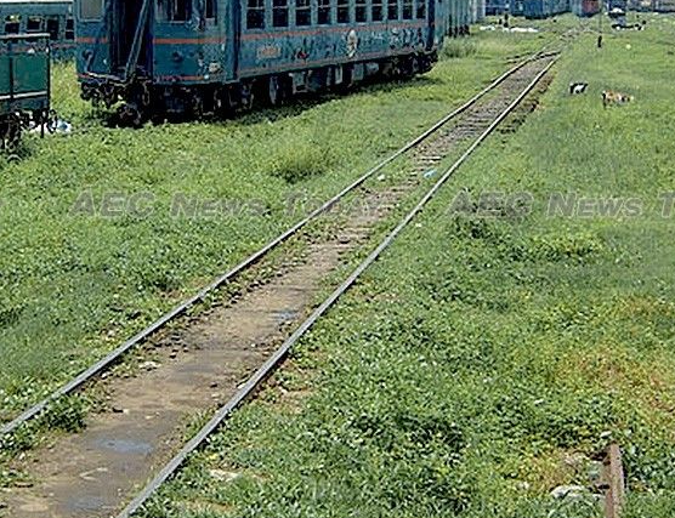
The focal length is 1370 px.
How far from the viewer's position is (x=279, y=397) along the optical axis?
9.23 meters

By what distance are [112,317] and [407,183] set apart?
8.07m

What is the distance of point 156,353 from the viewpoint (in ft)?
33.3

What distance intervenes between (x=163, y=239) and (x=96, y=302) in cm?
247

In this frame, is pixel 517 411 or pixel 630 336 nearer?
pixel 517 411

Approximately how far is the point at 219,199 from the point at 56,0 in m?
18.8

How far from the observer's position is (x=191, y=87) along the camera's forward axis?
2431 cm

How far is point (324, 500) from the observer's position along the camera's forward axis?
697 cm

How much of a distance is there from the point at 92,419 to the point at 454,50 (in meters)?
45.6

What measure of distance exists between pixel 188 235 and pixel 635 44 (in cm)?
5127

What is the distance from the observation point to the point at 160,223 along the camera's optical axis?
47.7 ft

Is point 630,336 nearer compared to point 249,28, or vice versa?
point 630,336

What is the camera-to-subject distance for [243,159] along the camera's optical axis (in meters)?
20.1

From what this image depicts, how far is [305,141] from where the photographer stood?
21.3m

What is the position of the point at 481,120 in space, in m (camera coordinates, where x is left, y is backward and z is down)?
(-2.80, -27.08, -2.71)

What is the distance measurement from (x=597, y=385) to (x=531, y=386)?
1.54ft

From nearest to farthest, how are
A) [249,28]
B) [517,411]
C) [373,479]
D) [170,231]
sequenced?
[373,479] < [517,411] < [170,231] < [249,28]

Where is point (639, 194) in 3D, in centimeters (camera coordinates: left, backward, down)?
(-385, -1797, -83)

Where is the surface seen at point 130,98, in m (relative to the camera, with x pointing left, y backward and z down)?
(3.73, -24.51, -2.89)

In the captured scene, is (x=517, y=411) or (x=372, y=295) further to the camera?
(x=372, y=295)

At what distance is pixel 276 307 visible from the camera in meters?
11.7

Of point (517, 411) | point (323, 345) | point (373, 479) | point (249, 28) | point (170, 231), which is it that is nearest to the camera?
point (373, 479)

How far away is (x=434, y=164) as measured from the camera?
20.5 meters
